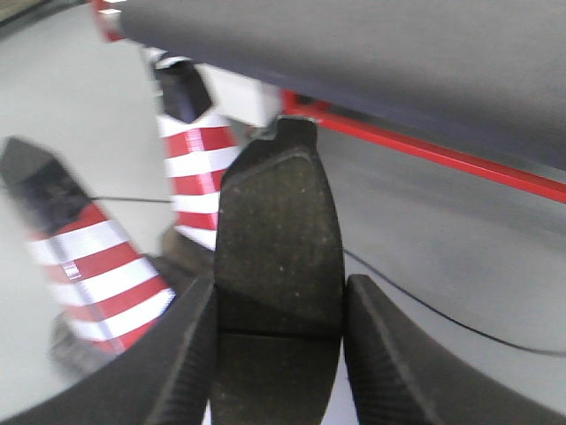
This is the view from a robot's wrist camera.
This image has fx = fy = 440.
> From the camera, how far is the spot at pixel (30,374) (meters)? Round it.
Around 1.14 meters
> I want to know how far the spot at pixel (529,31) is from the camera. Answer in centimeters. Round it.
Around 62 centimeters
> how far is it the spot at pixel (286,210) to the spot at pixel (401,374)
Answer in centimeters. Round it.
Around 5 centimeters
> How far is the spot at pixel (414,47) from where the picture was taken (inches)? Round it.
Around 26 inches
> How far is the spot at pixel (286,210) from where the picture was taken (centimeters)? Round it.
Around 11 centimeters
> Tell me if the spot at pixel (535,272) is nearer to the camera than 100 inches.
Yes
